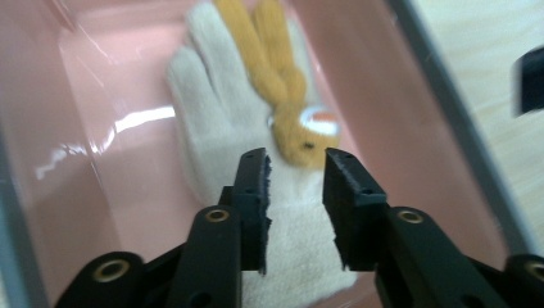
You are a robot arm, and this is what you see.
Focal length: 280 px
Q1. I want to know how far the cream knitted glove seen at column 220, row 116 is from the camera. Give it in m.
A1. 0.160 m

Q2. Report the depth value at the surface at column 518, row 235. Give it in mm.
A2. 134 mm

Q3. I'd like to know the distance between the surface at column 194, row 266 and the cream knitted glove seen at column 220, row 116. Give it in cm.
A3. 11.5 cm

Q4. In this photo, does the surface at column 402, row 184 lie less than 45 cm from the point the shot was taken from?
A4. Yes

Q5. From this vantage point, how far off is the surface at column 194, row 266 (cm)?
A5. 5.5 cm

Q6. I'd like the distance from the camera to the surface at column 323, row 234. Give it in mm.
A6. 154 mm

